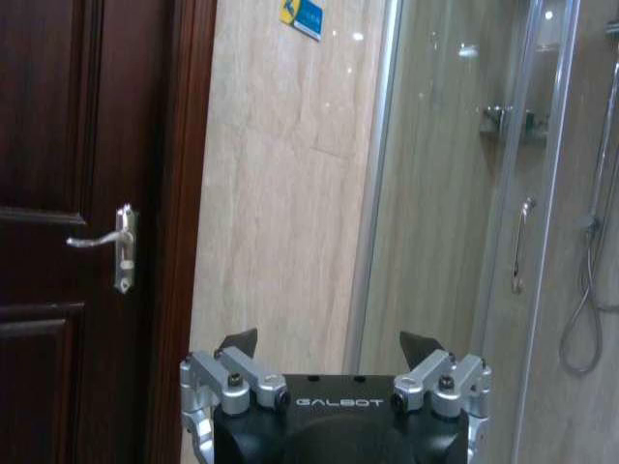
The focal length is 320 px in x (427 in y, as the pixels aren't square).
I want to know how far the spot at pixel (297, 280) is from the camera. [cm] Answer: Approx. 86.6 centimeters
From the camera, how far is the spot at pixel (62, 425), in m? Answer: Approx. 0.676 meters
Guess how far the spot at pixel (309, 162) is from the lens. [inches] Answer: Approx. 33.7 inches
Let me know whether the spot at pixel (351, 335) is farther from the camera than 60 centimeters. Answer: Yes
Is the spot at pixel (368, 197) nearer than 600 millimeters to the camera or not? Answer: No
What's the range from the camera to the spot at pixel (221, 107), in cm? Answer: Approx. 70.8 centimeters
